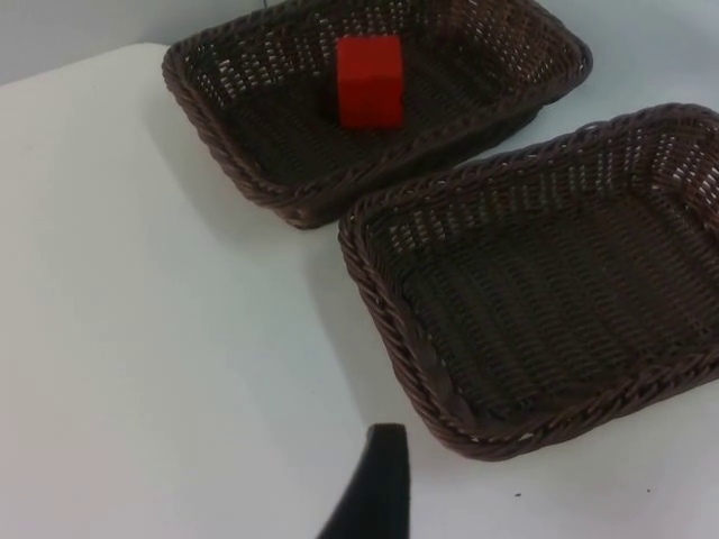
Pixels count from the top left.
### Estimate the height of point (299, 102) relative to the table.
1.8 centimetres

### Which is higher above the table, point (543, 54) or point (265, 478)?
point (543, 54)

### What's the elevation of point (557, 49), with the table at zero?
6.3 centimetres

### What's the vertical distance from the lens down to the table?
40.8 centimetres

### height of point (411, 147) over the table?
7.1 centimetres

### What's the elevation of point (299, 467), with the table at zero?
0.0 centimetres

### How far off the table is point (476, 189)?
5.3 centimetres

